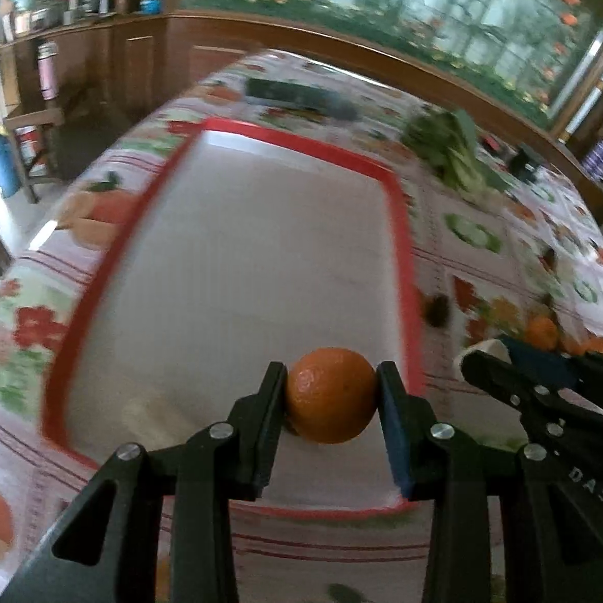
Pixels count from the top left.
Ignoring horizontal offset, is the red-rimmed white tray located at (264, 246) down or up from the orange located at (330, 385) in the frame? up
So the gripper opens to 1 cm. Is the orange located at (330, 385) too wide for it? yes
does moving the red-rimmed white tray located at (264, 246) to the orange located at (330, 385) mean bringing it closer to the camera or farther from the camera? closer
